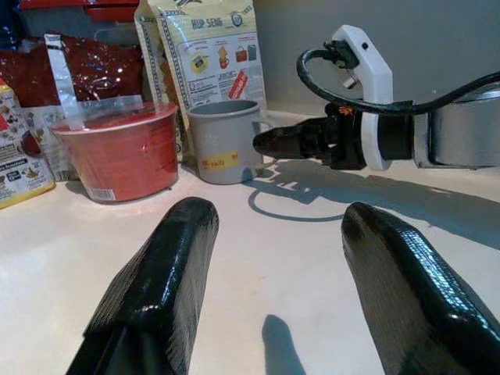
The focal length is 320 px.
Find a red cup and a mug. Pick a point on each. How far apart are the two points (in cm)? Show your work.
Red cup: at (122, 154), depth: about 31.4 cm
Mug: at (224, 126), depth: about 32.8 cm
Gap in the image plane: about 10.4 cm
Depth gap = 32.8 - 31.4 = 1.4 cm
Total distance = sqrt(gap in the image plane^2 + depth gap^2) = sqrt(10.4^2 + 1.4^2) = 10.5 cm
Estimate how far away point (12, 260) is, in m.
0.259
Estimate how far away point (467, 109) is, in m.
0.201
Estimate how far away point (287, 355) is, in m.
0.157
